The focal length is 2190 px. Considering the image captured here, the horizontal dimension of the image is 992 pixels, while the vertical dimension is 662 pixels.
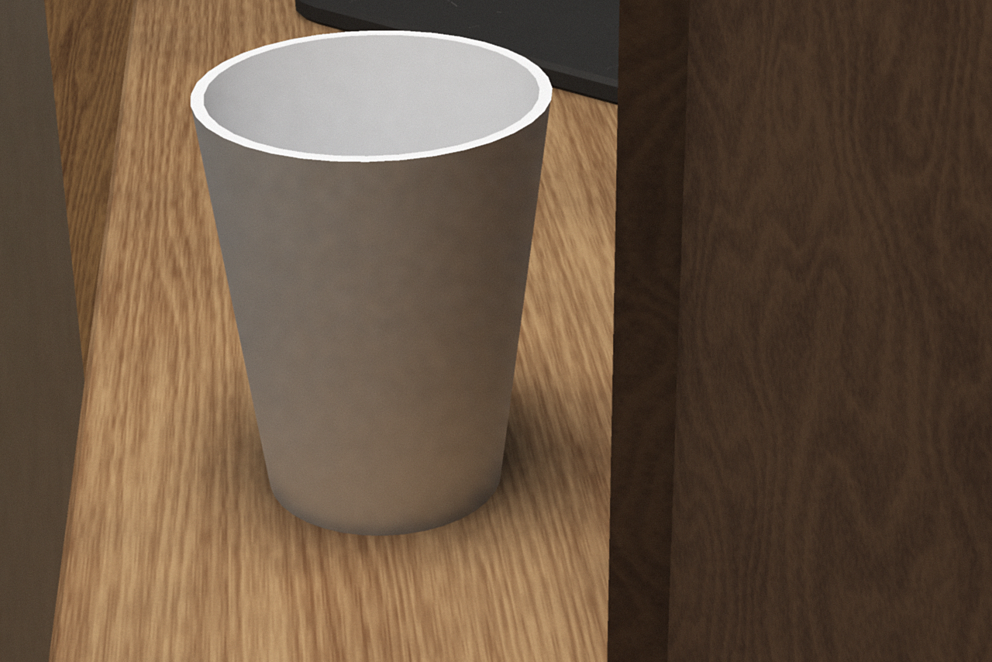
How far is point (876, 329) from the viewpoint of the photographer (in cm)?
26.8

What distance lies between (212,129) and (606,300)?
0.195m

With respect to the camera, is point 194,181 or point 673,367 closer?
point 673,367

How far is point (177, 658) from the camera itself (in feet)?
1.684

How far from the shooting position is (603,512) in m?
0.569

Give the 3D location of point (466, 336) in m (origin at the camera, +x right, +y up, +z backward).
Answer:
(-0.007, -0.001, -0.535)

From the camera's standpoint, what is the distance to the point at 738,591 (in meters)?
0.339

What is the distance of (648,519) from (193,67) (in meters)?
0.527

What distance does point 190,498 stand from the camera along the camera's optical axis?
0.577 m

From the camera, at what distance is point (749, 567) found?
0.331 metres

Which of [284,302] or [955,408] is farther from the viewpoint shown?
[284,302]

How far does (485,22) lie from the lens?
34.60 inches

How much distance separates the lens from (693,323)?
1.140 feet

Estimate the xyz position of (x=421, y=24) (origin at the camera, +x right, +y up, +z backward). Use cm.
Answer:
(-3.0, 12.3, -87.8)

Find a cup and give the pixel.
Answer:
[377,263]

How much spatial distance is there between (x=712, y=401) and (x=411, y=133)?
0.838 ft

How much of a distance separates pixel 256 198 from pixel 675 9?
0.651ft

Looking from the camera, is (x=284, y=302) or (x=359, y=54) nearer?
(x=284, y=302)
